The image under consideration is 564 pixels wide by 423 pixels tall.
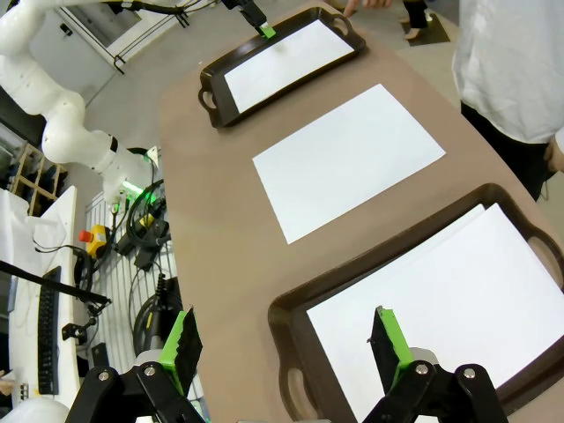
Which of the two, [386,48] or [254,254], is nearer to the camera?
[254,254]

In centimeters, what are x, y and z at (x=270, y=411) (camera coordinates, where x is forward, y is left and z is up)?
(40.6, 2.1, -27.8)

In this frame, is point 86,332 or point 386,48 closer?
point 386,48

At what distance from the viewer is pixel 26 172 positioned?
2.687 metres

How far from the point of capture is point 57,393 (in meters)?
0.700

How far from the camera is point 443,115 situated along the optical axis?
48.8cm

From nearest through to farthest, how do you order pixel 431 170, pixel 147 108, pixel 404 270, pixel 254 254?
pixel 404 270
pixel 431 170
pixel 254 254
pixel 147 108

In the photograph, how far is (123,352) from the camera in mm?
735

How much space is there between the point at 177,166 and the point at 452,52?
172.7 cm

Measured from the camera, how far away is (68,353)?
748 mm

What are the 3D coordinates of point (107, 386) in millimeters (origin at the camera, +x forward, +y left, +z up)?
(78, 54, -51)

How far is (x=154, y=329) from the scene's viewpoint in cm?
67.3

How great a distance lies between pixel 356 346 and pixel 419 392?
34.3 centimetres

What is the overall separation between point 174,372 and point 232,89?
0.761 meters

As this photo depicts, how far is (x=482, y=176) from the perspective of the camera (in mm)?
419

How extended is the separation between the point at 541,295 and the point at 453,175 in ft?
0.739

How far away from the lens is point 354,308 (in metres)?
0.419

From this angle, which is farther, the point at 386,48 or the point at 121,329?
the point at 121,329

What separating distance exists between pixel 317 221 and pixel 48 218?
1.155 m

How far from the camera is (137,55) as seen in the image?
147.91 inches

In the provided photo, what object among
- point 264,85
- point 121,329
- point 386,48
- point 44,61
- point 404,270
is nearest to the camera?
point 404,270

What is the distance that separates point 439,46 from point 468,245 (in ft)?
5.788

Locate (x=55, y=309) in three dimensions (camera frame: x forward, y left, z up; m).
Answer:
(0.841, 0.768, -0.297)
